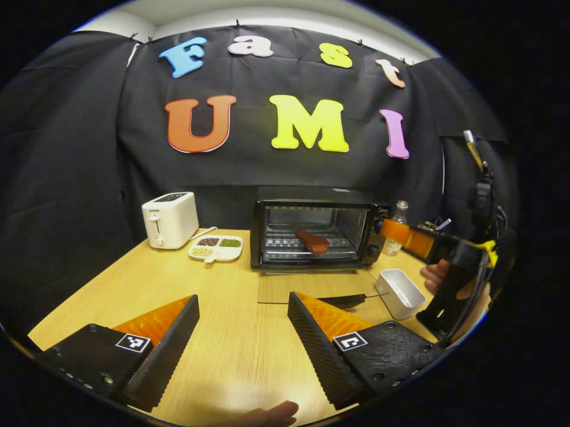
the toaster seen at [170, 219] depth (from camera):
0.44 m.
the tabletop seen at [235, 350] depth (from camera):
0.20 m.
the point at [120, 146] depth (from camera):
0.52 m.
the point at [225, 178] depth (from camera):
0.68 m.
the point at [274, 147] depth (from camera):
0.69 m.
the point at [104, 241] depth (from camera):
0.48 m.
